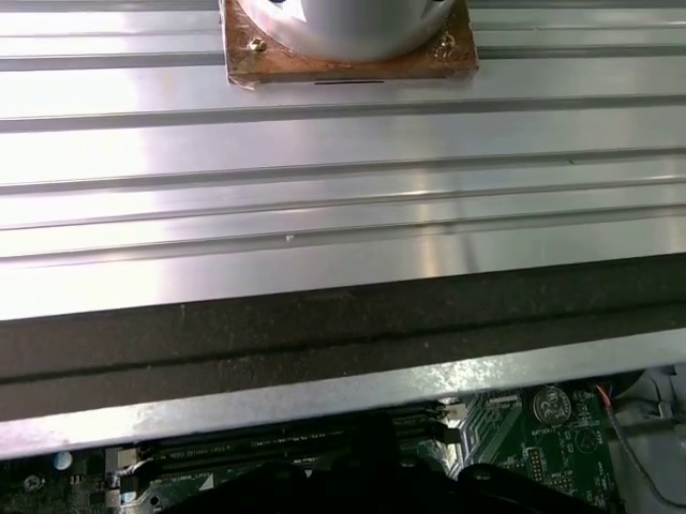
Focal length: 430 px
Please report the distance between the lens and the spot at pixel (x=169, y=27). Reply in plain English.
Answer:
The camera is separated from the spot at pixel (x=169, y=27) by 0.262 m.
How far does the camera sit from the spot at pixel (x=300, y=431)? Reply in plain English.
Answer:
Along the camera's viewing axis, the spot at pixel (x=300, y=431) is 0.199 m out.
What's the depth of the spot at pixel (x=345, y=394) in this frame? Reply in plain English.
Answer:
Looking through the camera, the spot at pixel (x=345, y=394) is about 0.063 m away.
How far away does the spot at pixel (x=371, y=222) sit from the point where this was shot? Reply in plain English.
Answer:
The estimated depth of the spot at pixel (x=371, y=222) from the camera is 0.257 m.
Which is closer to where the photo was taken from, the spot at pixel (x=102, y=299) or the spot at pixel (x=501, y=381)? Reply in plain English.
Answer:
Out of the spot at pixel (x=102, y=299) and the spot at pixel (x=501, y=381), closest to the camera is the spot at pixel (x=501, y=381).
